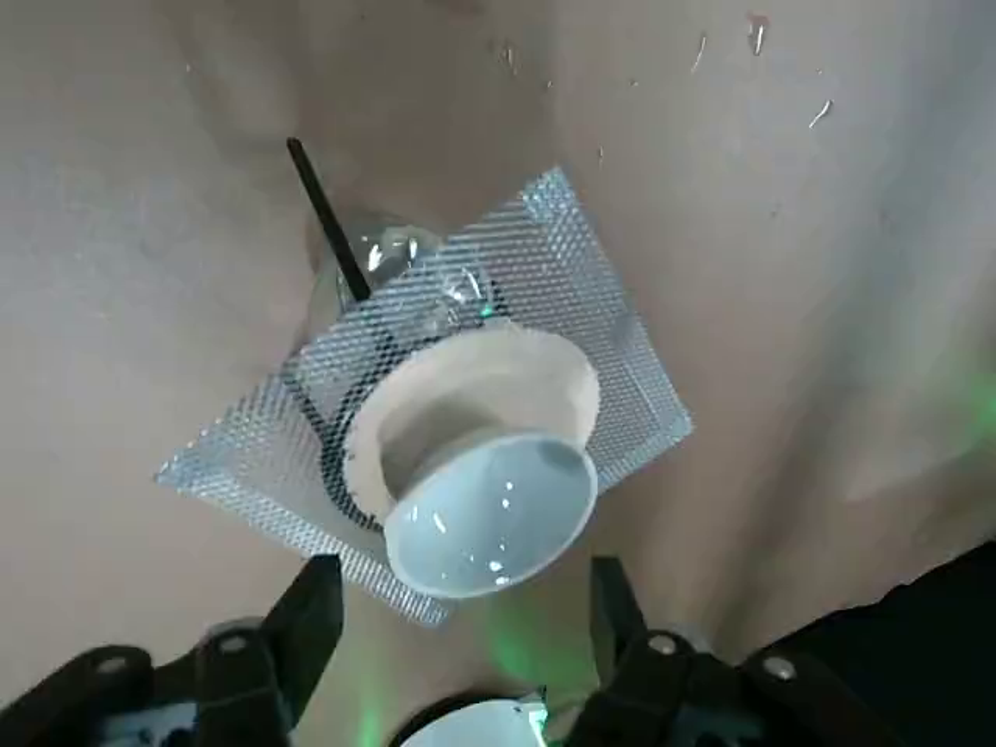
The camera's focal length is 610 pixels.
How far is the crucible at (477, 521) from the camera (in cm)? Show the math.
Actual size ≈ 6.6 cm
Edge pixels: (389, 561), (595, 470)
Size in the image = √((595 - 389)² + (561 - 470)²) = 225 px
Depth = focal length · actual size / size in the image = 610 · 6.6 / 225 = 17.9 cm
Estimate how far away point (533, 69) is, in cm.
26.1
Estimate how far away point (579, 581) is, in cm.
52.5
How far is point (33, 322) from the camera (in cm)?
24.1
